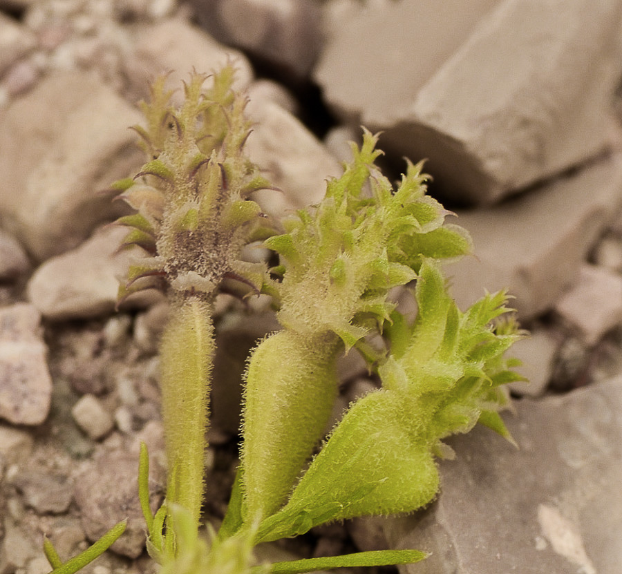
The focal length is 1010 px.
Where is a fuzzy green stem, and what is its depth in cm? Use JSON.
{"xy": [187, 396], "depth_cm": 5.5}
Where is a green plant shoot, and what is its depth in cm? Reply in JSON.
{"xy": [189, 250], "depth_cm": 5.5}
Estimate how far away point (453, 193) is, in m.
0.076
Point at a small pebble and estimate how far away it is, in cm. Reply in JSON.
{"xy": [92, 417], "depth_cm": 6.3}
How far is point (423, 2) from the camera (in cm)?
8.2
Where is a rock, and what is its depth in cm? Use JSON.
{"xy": [85, 280], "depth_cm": 6.7}
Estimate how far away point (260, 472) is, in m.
0.053
